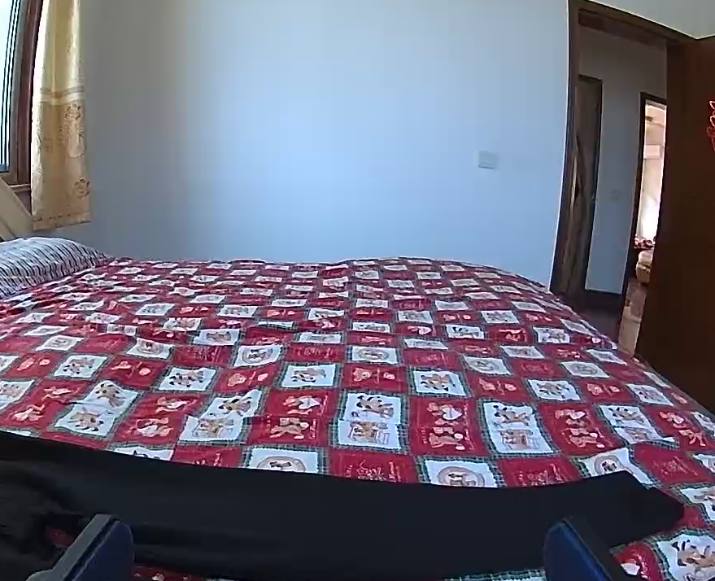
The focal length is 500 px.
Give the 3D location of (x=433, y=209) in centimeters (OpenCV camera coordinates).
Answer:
(39.0, -42.1, 253.5)

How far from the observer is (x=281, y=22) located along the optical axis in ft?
7.474

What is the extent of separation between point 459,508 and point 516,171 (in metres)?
2.346

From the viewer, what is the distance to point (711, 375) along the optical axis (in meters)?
2.149

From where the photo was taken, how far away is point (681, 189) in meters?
2.499

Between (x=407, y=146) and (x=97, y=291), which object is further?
(x=407, y=146)

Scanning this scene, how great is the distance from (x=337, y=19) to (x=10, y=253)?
1865mm

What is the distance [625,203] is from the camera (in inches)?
160.10

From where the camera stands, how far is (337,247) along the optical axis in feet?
8.374

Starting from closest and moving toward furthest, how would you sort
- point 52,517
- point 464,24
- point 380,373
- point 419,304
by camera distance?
point 52,517 → point 380,373 → point 419,304 → point 464,24

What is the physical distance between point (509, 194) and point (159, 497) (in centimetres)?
243.3

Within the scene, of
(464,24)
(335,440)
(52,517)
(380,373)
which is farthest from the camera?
(464,24)

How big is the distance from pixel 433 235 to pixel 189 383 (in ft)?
6.544

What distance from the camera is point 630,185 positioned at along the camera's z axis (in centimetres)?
403.1

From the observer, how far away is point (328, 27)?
90.45 inches

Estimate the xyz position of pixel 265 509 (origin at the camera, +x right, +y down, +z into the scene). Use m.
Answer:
(-0.084, 0.198, 0.420)

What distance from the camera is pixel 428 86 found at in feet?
7.847

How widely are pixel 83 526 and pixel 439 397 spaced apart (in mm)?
501

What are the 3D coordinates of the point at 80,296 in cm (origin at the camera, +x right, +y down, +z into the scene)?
(-72.0, -0.7, 117.1)

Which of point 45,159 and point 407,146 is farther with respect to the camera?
point 407,146

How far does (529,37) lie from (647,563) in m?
2.651

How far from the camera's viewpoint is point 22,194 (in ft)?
5.651

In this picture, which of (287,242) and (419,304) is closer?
(419,304)
